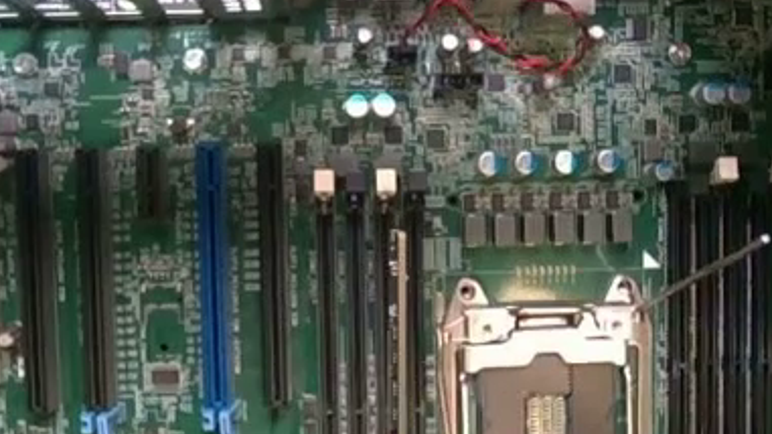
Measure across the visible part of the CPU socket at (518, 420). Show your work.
Physical size ≈ 7.7 cm
Opposite edges: (440, 422), (651, 419)
Apparent size = sqrt((651 - 440)^2 + (422 - 419)^2) = 211 px
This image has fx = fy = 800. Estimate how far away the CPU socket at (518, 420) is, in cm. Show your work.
Distance = focal length * physical size / apparent size = 800 * 7.7 / 211 = 29.2 cm
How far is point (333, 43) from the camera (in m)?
0.279
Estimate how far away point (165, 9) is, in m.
0.264
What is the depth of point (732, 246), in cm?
28.1
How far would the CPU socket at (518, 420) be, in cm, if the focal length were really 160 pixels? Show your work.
Distance = focal length * physical size / apparent size = 160 * 7.7 / 211 = 5.8 cm
